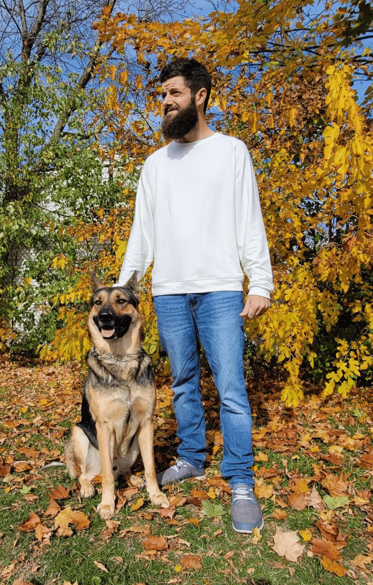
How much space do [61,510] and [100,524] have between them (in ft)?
0.99

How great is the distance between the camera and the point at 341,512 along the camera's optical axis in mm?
2537

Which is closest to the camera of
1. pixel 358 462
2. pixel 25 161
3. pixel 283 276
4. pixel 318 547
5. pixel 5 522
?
pixel 318 547

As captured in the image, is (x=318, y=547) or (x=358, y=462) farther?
(x=358, y=462)

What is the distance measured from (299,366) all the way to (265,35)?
3518 mm

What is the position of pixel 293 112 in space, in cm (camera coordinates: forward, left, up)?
(374, -97, 164)

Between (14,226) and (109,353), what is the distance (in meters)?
4.76

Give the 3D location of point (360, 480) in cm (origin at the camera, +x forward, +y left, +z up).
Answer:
(296, -125, -135)

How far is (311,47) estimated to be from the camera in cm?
396

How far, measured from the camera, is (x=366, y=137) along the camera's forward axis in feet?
9.32

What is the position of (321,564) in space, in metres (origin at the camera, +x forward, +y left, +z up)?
(2.06, -0.67, -1.36)

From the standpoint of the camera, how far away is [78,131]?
283 inches

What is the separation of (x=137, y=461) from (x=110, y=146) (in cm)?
439

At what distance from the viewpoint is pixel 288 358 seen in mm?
3926

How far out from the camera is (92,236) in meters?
5.92

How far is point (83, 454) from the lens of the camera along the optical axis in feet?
9.62

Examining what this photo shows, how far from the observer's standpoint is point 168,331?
2.80 meters

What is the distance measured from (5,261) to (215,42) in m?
6.05

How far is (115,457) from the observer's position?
2934 millimetres

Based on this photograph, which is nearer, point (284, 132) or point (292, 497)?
point (292, 497)

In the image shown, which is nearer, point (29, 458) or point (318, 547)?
point (318, 547)

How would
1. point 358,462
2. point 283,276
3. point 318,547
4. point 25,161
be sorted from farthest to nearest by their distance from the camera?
1. point 25,161
2. point 283,276
3. point 358,462
4. point 318,547

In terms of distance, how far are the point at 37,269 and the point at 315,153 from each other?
16.6ft
